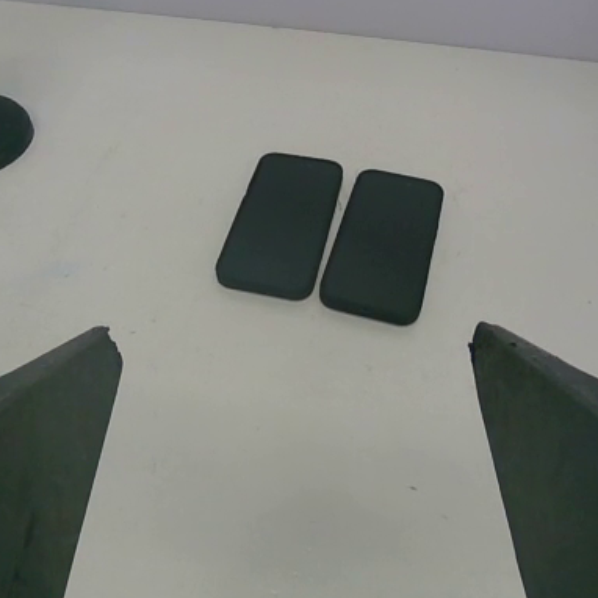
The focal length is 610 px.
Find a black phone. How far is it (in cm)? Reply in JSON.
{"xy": [378, 270], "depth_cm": 45.7}
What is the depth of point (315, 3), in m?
0.69
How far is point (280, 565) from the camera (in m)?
0.33
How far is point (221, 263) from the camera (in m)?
0.46
